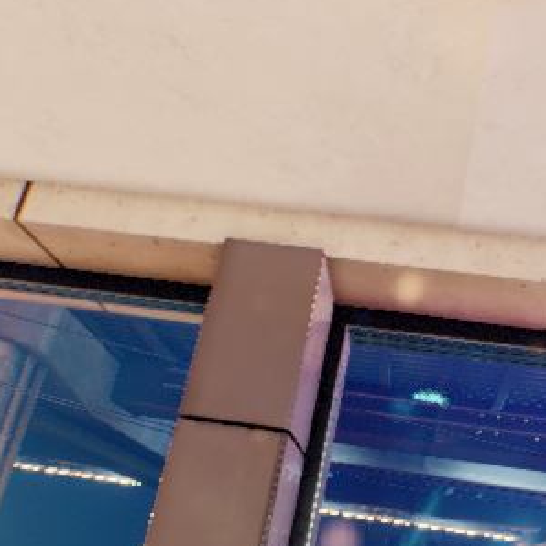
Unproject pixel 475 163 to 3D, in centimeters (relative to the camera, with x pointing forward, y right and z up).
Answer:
(155, 53, 28)

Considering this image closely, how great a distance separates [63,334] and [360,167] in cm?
1686

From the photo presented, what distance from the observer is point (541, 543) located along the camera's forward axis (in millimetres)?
29213

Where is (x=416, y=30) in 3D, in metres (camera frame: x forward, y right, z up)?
(1.28, 0.30, 0.48)

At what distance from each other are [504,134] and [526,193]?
23 centimetres

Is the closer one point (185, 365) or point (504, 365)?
point (504, 365)

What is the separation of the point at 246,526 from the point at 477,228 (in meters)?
1.10

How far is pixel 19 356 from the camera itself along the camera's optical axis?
1654 centimetres

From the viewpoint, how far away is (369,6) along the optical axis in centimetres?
127

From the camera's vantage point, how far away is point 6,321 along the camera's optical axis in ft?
54.8

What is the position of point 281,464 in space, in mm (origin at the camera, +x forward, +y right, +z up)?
(1510, 23, -510)

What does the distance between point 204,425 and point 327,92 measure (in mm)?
897

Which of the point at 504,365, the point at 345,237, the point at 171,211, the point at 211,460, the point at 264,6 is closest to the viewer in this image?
the point at 264,6

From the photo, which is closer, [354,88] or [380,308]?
[354,88]

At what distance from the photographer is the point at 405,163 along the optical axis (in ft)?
5.32

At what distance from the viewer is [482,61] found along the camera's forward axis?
129cm

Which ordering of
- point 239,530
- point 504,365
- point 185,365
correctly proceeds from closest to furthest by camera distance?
point 239,530, point 504,365, point 185,365

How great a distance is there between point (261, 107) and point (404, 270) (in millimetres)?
604

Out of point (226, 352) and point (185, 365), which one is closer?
point (226, 352)

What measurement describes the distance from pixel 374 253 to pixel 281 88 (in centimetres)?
54

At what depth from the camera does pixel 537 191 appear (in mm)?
1568

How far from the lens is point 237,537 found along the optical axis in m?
1.43

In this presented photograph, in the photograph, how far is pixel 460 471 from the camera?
2128cm
